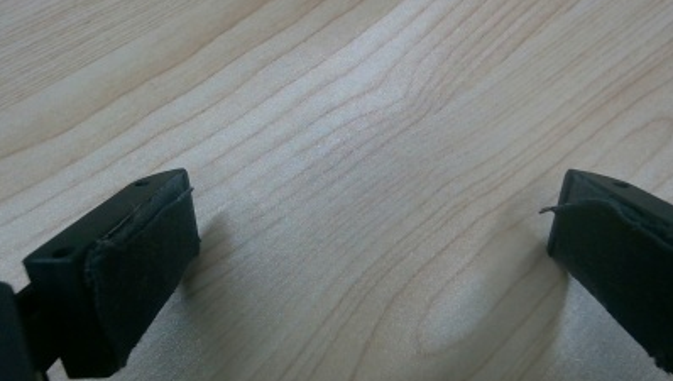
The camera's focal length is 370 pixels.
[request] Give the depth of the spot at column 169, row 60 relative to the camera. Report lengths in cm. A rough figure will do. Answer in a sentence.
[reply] The spot at column 169, row 60 sits about 12cm away.
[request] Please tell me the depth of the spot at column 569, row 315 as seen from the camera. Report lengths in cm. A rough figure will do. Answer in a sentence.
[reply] The camera is 9cm from the spot at column 569, row 315.
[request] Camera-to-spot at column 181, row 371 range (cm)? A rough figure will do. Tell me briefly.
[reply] Maybe 8cm.
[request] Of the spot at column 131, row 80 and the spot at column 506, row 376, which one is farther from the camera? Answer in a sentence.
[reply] The spot at column 131, row 80 is deeper.
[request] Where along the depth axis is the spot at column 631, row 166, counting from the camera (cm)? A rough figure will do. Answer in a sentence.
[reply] I'd estimate 10cm.
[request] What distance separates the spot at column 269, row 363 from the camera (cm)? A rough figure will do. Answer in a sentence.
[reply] It's roughly 8cm from the lens.
